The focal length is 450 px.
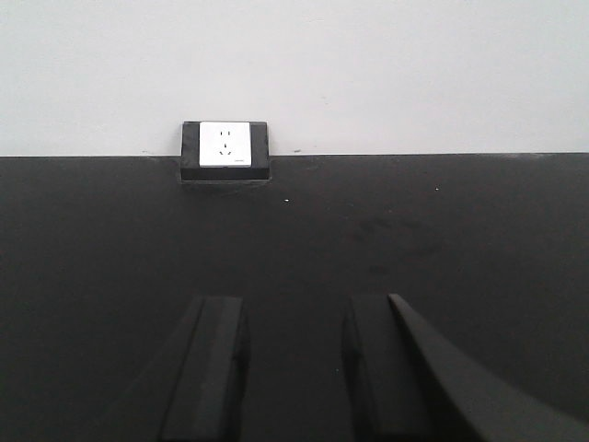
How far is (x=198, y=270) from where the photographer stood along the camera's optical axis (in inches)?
23.21

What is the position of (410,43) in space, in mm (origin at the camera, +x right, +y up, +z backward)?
(199, 280, -778)

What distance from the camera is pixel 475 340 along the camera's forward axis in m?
0.515

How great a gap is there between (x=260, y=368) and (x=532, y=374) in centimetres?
28.4

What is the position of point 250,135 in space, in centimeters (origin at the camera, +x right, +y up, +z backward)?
(-7.7, 12.7, -80.3)

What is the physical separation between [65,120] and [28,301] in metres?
0.379

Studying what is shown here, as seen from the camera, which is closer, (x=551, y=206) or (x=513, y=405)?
(x=513, y=405)

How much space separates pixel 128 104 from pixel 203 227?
0.286m

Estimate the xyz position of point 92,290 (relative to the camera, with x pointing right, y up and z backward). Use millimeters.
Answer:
(-243, -100, -551)

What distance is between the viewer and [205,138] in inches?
31.16

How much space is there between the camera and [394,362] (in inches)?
3.56

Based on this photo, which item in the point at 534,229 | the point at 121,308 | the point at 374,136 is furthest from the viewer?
the point at 374,136

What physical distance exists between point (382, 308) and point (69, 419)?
1.384 ft

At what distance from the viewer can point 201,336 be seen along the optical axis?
0.096 metres

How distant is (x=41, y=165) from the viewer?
2.600 ft

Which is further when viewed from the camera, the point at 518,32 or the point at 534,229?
the point at 518,32

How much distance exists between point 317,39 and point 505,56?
1.101ft

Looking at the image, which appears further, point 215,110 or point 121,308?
point 215,110

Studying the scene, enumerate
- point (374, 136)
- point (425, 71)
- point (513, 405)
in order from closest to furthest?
point (513, 405)
point (425, 71)
point (374, 136)

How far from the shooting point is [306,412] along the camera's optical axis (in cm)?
43.6

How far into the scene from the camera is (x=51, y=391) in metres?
0.440

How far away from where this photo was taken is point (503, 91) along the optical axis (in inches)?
33.18

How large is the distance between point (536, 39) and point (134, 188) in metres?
0.728
